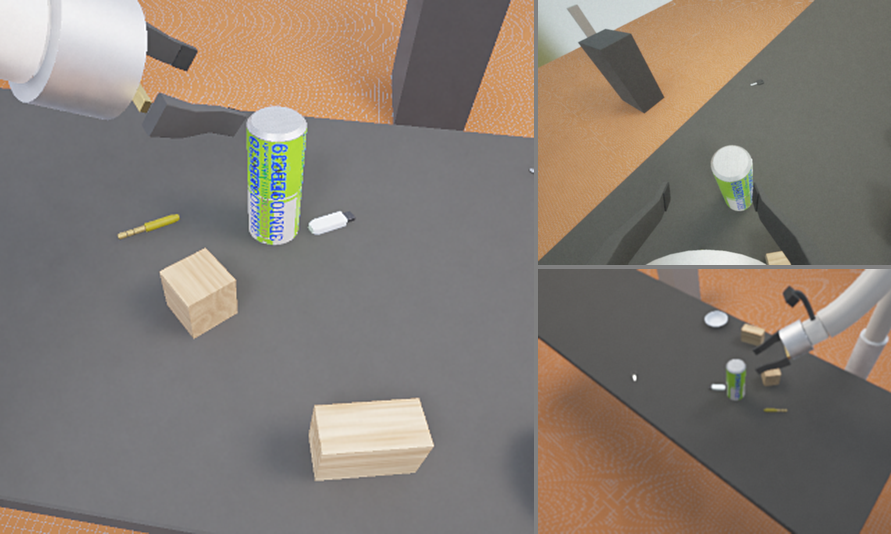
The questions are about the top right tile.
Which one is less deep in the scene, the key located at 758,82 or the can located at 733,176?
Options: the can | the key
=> the can
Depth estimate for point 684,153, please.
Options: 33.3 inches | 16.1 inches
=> 16.1 inches
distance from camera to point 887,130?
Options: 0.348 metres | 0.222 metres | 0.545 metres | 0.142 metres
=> 0.348 metres
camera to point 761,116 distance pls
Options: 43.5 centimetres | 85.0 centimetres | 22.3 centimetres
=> 43.5 centimetres
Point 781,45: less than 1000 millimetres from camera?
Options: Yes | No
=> Yes
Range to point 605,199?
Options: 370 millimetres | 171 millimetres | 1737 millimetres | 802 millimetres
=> 370 millimetres
